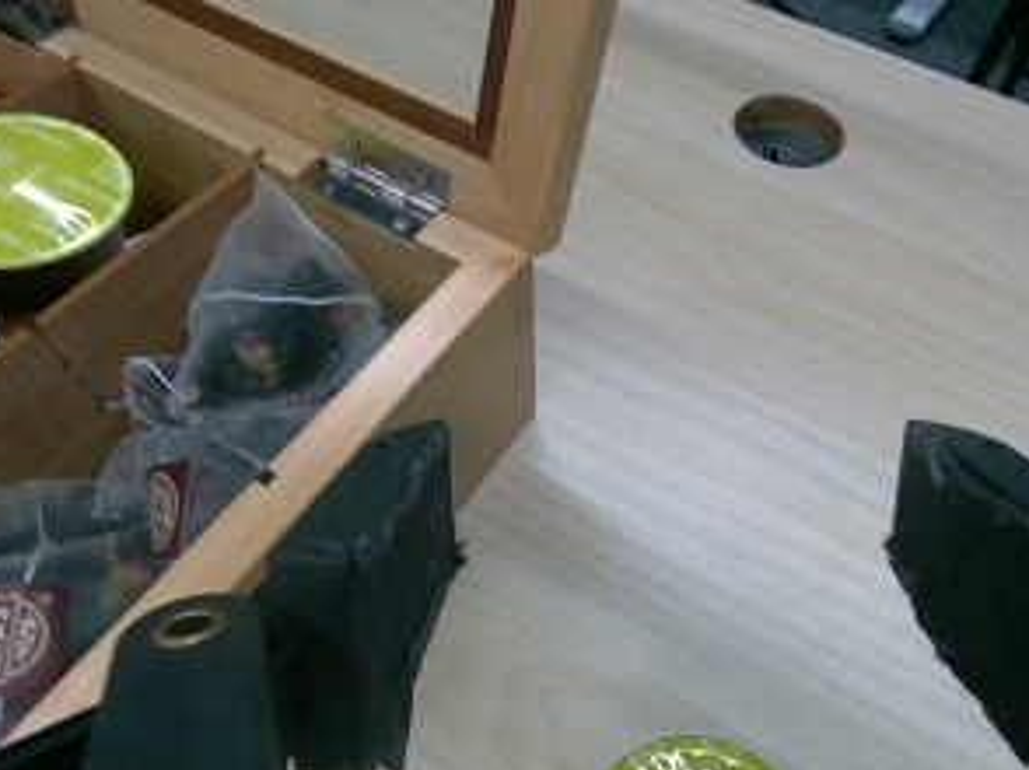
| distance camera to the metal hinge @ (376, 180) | 19.9 centimeters |
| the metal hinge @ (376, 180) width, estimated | 1.8 centimeters |
